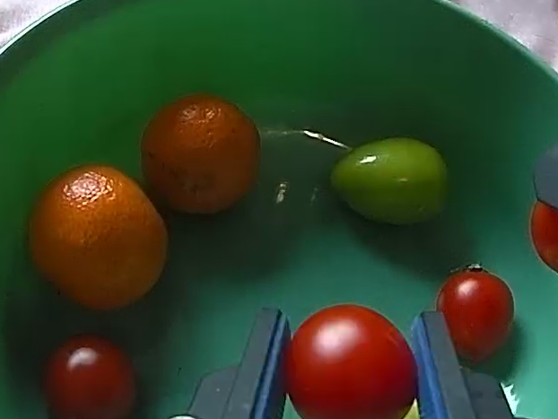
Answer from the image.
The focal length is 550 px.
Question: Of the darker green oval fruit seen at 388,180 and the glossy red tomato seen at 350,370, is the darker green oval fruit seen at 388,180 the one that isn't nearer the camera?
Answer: yes

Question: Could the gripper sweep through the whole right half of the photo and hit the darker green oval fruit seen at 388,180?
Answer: yes

